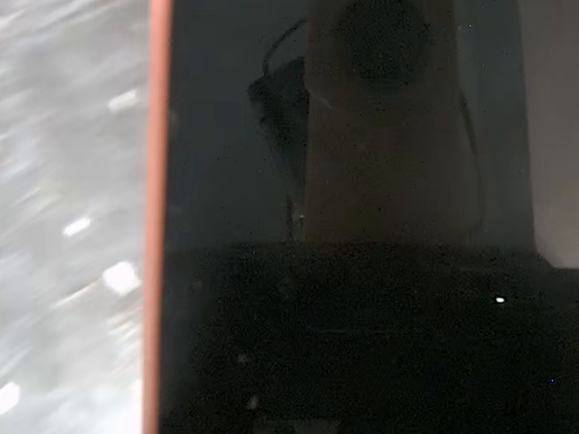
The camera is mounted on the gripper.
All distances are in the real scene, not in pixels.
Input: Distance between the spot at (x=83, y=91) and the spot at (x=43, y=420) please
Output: About 0.083 metres
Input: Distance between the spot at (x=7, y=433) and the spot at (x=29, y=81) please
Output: About 0.089 metres
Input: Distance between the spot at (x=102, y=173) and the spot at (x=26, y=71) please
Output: About 0.026 metres
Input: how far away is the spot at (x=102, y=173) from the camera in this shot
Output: About 0.132 metres
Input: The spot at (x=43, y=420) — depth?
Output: About 0.156 metres
